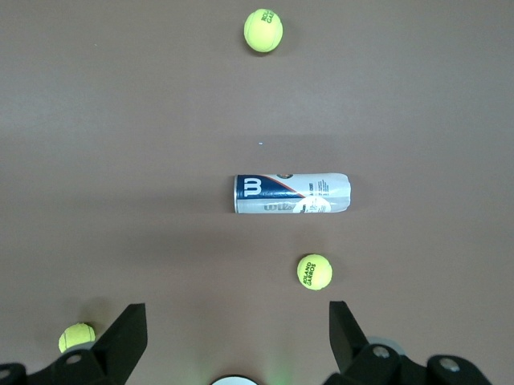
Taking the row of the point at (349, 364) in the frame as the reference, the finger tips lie above it.
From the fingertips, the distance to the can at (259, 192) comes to 39.7 centimetres.
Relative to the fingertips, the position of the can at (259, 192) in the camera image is higher.
